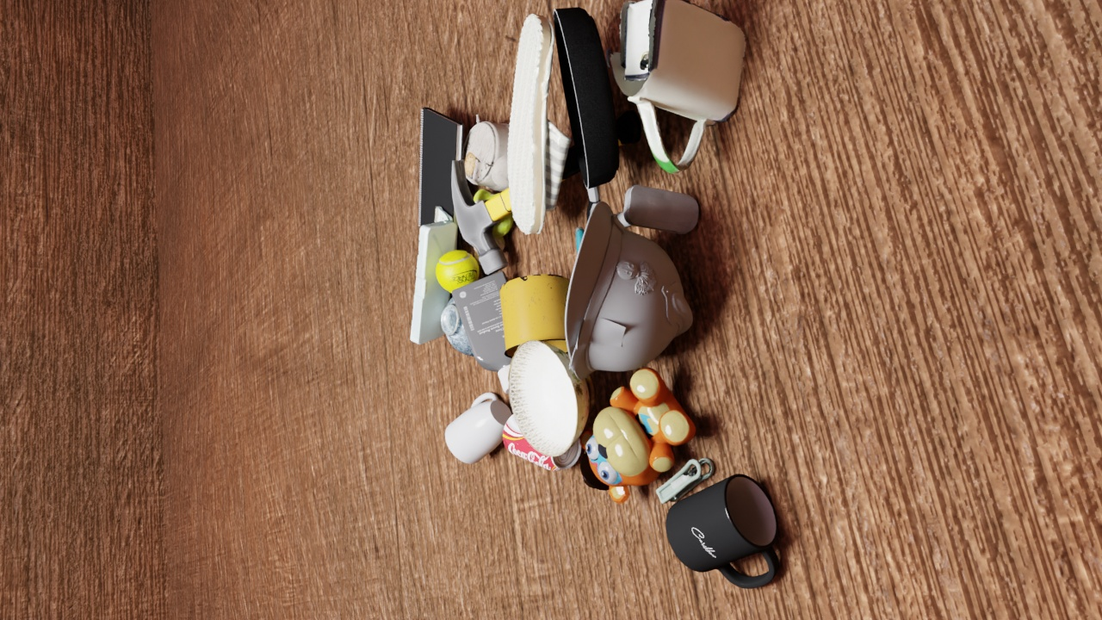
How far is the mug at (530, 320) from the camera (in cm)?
105.6
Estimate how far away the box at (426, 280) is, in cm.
126.1
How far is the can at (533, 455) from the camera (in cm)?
106.5
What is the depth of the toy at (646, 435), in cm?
92.6
